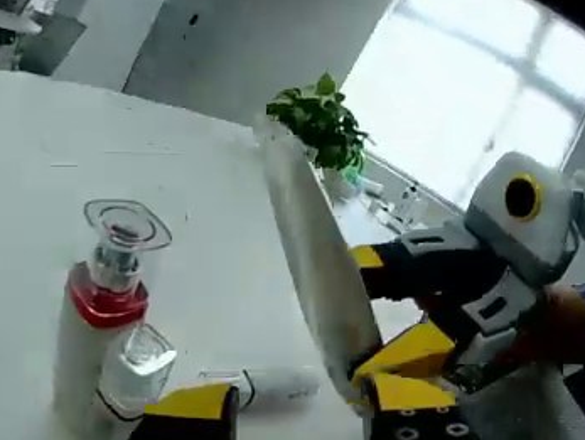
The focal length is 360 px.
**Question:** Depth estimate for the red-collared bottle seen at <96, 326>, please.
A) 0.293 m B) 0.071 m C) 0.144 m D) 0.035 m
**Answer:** C)

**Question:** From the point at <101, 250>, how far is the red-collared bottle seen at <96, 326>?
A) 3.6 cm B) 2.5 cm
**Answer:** A)

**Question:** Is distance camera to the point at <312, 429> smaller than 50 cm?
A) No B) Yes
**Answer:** B)

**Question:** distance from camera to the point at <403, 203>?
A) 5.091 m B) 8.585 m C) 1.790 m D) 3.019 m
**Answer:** C)

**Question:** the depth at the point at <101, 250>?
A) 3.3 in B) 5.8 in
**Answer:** B)

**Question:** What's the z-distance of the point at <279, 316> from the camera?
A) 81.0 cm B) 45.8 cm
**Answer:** B)

